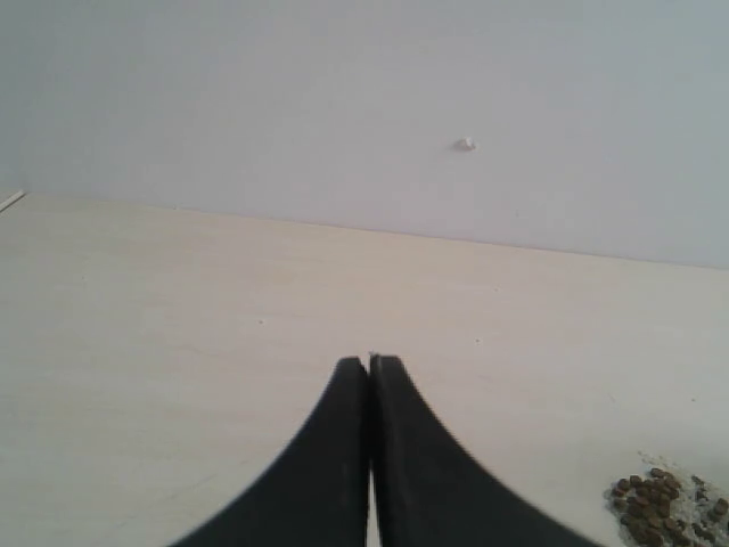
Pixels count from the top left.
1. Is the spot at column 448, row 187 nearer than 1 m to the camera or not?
yes
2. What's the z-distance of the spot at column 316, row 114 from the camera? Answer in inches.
25.4 in
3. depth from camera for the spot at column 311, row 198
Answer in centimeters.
70.5 cm
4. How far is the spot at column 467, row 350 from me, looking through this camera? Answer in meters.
0.521 m
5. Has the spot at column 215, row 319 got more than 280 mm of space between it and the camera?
yes
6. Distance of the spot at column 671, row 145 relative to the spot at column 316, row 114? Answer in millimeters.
416 mm
